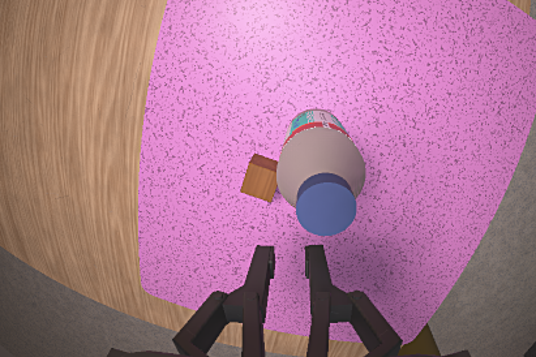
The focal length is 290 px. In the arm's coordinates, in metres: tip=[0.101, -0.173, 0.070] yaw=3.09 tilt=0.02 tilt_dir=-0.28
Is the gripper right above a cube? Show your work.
Cube: pixel (260, 177)
Where the gripper would land: (296, 169)
Offset right in the picture: about -0.032 m
Offset up in the picture: about 0.003 m
Picture right, in the arm's axes = (cos(yaw), sin(yaw)) = (cos(3.09), sin(3.09)) = (-0.999, 0.052)
Picture up, in the arm's axes = (-sin(yaw), cos(yaw)) = (-0.052, -0.999)
Move = offset right * picture right + offset up * picture up = -0.032 * (-0.999, 0.052) + 0.003 * (-0.052, -0.999) = (0.032, -0.005) m
New position = tip + move = (0.101, -0.173) + (0.032, -0.005) = (0.133, -0.178) m
Length of the move = sqrt(0.032^2 + (-0.005)^2) = 0.032 m
Lined up (within 0.02 m)? 0.032 >= 0.02, so no
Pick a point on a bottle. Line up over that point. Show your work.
Bottle: pixel (316, 157)
Where the gripper would land: (296, 169)
Offset right in the picture: about 0.015 m
Offset up in the picture: about 0.052 m
Picture right, in the arm's axes = (cos(yaw), sin(yaw)) = (cos(3.09), sin(3.09)) = (-0.999, 0.052)
Picture up, in the arm's axes = (-sin(yaw), cos(yaw)) = (-0.052, -0.999)
Move = offset right * picture right + offset up * picture up = 0.015 * (-0.999, 0.052) + 0.052 * (-0.052, -0.999) = (-0.018, -0.051) m
New position = tip + move = (0.101, -0.173) + (-0.018, -0.051) = (0.083, -0.224) m
Length of the move = sqrt((-0.018)^2 + (-0.051)^2) = 0.054 m
Lined up already (within 0.02 m)? 0.054 >= 0.02, so no
